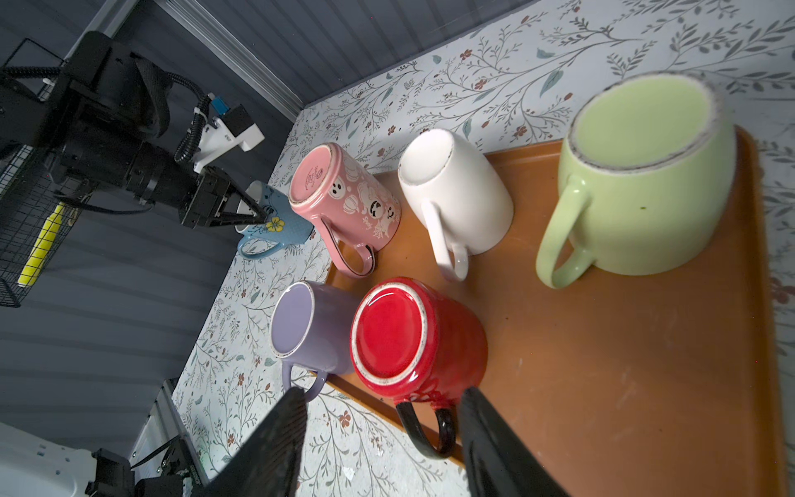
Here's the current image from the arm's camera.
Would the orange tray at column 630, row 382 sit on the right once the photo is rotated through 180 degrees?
no

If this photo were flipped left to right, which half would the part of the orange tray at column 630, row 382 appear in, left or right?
left

